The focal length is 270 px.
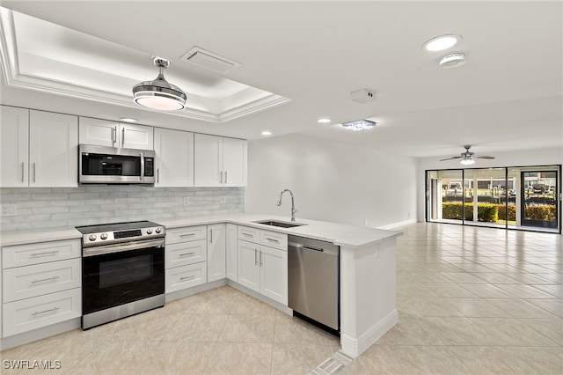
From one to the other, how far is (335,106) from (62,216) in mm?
3279

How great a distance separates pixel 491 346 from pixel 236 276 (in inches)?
110

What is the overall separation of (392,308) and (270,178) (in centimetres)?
300

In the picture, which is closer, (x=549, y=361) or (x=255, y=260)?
(x=549, y=361)

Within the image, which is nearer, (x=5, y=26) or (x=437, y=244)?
(x=5, y=26)

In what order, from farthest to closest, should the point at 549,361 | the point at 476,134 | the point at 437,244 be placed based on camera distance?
the point at 437,244
the point at 476,134
the point at 549,361

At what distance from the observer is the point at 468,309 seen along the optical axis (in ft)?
10.5

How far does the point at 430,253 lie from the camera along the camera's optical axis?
574cm

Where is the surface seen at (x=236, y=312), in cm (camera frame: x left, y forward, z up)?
(51, 311, -142)

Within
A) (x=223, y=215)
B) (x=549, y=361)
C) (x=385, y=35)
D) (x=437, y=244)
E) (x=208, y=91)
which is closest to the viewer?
(x=385, y=35)

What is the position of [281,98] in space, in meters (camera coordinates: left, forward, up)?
(0.00, 2.55, 0.83)

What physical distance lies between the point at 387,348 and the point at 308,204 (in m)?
3.56

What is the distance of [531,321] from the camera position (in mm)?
2920

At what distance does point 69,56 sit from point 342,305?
323cm

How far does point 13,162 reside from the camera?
261cm

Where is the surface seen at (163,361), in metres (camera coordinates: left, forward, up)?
(0.98, 2.26, -1.44)

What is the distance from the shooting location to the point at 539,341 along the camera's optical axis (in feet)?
8.38

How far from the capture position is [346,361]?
226 centimetres

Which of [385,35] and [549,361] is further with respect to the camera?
[549,361]

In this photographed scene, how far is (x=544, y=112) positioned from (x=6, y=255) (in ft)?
21.5

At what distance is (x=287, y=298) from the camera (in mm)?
3012

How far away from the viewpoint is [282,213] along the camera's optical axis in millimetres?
5332

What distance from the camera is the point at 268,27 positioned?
4.52 ft
